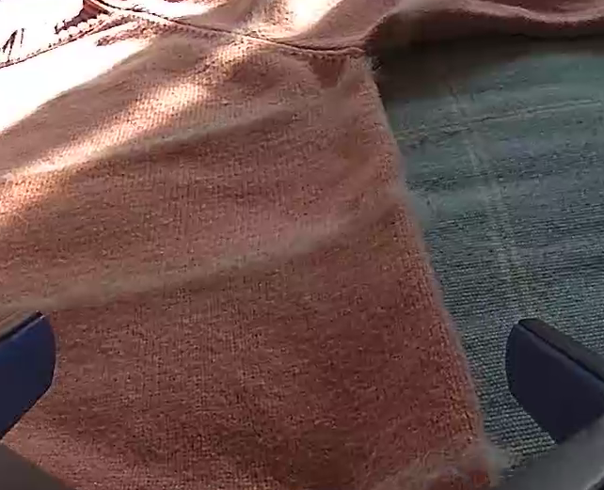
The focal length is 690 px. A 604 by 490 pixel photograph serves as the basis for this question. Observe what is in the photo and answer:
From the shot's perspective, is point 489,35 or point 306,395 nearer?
point 306,395

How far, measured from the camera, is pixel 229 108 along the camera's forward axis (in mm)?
319

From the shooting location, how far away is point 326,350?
19.8 cm

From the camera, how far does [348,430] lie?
0.586 feet

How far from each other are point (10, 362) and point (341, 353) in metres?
0.103

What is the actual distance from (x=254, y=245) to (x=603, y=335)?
0.118m

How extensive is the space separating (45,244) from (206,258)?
75mm

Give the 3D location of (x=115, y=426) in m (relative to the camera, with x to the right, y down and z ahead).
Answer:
(-0.053, 0.053, 0.194)

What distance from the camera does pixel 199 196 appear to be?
27.1cm

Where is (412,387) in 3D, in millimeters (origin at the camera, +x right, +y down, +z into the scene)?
(28, 37, 178)

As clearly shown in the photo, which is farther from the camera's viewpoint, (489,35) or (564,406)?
(489,35)

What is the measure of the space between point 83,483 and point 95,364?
0.045 m

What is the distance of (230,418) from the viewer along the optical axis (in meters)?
0.190

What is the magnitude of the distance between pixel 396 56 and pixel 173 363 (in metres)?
0.190

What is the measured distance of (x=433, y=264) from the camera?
22.6 cm

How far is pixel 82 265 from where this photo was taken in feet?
0.832

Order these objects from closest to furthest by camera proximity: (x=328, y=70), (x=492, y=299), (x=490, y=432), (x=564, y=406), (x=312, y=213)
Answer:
(x=564, y=406) < (x=490, y=432) < (x=492, y=299) < (x=312, y=213) < (x=328, y=70)

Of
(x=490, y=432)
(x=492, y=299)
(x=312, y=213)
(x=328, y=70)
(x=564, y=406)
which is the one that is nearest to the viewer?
(x=564, y=406)

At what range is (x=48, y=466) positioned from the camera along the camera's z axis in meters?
0.186

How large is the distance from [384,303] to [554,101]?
140mm

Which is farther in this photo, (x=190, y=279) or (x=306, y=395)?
(x=190, y=279)

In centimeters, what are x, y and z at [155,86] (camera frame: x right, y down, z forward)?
(-7.6, -8.1, 35.3)

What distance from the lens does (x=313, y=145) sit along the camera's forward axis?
0.914ft
